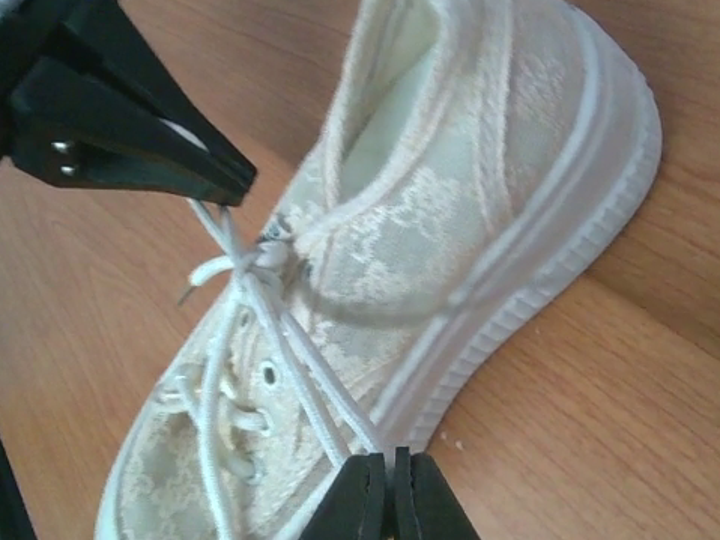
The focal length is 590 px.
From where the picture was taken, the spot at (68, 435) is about 33.2 cm away.
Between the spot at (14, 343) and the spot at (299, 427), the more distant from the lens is the spot at (14, 343).
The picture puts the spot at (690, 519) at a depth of 14.7 cm.
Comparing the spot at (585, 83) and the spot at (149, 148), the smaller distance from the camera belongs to the spot at (585, 83).
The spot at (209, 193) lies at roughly 21.9 cm from the camera.
